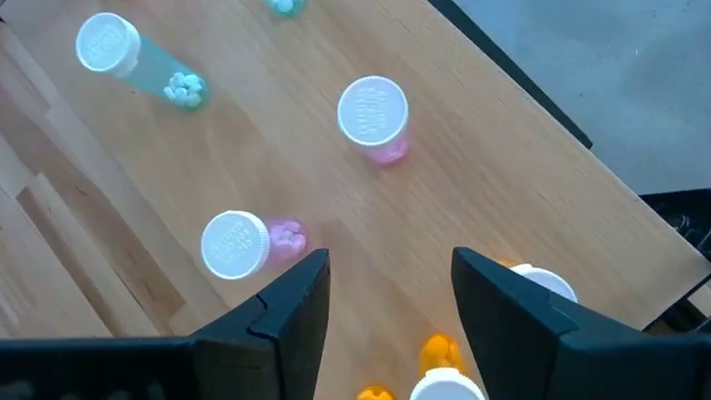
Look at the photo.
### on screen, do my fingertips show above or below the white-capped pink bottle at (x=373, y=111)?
Below.

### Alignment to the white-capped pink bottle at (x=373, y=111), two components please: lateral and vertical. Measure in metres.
Left 0.006 metres, then up 0.040 metres.

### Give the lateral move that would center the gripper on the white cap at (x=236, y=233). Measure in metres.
Left 0.059 metres.

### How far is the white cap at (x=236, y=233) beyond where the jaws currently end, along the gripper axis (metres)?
0.029 metres.

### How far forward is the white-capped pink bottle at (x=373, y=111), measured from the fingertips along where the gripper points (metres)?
0.039 metres.

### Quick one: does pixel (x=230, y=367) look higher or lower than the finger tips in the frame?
Lower.

